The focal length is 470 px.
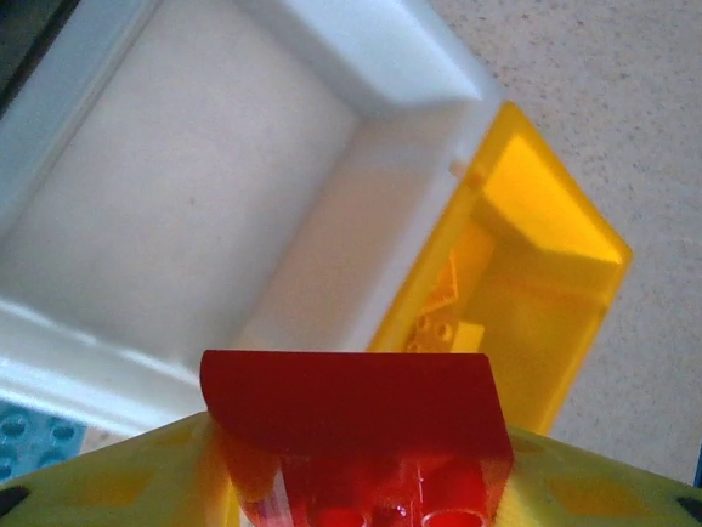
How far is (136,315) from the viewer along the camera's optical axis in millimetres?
194

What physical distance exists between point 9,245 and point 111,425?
75mm

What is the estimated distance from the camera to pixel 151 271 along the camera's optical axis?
0.195 m

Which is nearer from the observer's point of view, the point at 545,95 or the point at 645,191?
the point at 545,95

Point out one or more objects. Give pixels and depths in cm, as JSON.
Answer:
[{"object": "red curved plastic brick", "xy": [349, 398], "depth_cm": 7.0}, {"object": "white rectangular plastic bin", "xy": [186, 211], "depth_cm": 19.8}]

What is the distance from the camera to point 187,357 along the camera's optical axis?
208mm

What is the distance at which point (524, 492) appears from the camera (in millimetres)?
64

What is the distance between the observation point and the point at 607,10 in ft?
1.025

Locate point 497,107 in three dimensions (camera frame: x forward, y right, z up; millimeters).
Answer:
(174, 53, 57)

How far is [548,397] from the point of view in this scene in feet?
0.736

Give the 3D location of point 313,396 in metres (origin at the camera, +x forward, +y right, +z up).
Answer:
(0.071, -0.006, -0.020)

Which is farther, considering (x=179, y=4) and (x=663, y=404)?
(x=663, y=404)

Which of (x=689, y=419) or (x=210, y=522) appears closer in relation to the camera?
(x=210, y=522)

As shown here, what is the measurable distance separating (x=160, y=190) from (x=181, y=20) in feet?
0.220

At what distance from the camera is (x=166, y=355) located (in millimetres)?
203

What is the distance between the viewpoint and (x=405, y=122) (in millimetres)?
193

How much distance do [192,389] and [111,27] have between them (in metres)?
0.126

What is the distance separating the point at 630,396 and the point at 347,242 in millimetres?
358
